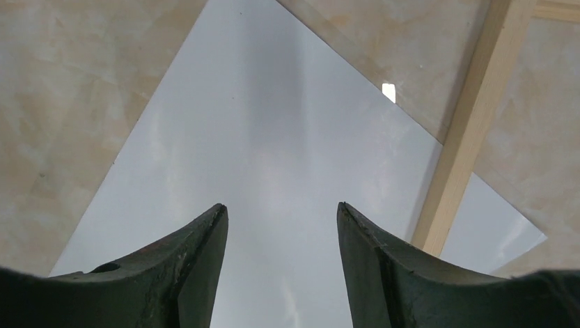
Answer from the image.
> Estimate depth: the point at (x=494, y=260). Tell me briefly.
I'd estimate 24.6 cm.
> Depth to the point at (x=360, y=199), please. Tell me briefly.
About 23.3 cm from the camera.
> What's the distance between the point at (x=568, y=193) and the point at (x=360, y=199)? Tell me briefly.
Around 15.4 cm, point to point.
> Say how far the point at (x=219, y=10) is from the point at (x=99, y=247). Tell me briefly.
roughly 22.3 cm
